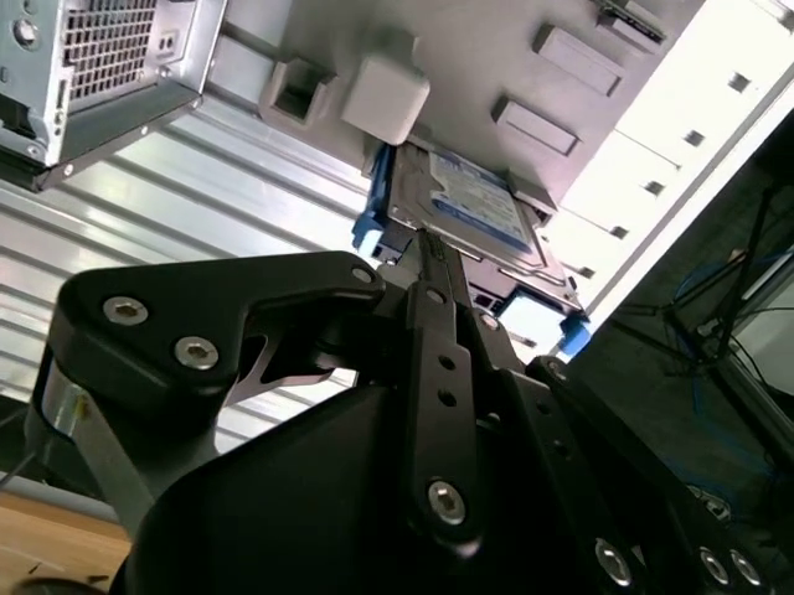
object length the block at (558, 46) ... 5.8 centimeters
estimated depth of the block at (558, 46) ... 29.0 centimeters
